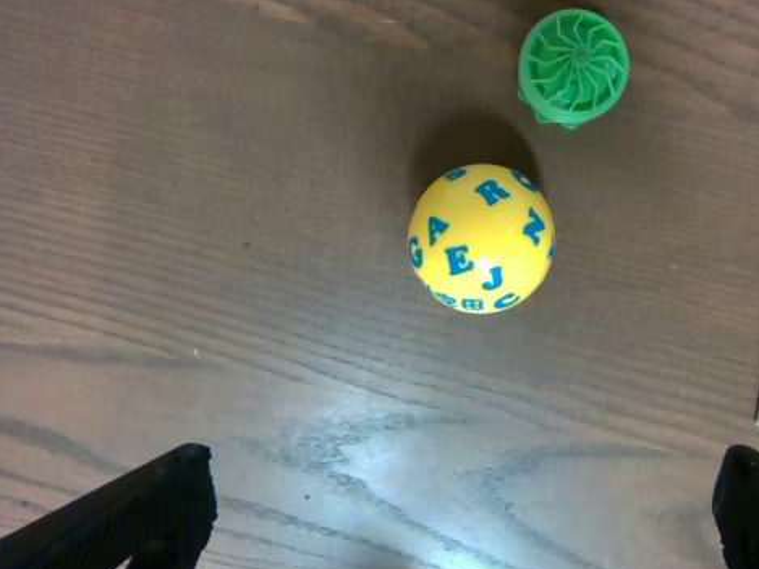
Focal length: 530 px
Operator: After a quarter turn clockwise of the image, which of the green round toy or the ball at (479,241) lies closer to the right edge?
Robot: the green round toy
Operator: With pixel rows counted downward from the top edge, which has the smaller row number, the green round toy or the ball?
Robot: the green round toy
Operator: Would a gripper nudging the green round toy straight to the image's vertical midline push it left or right?
Robot: left
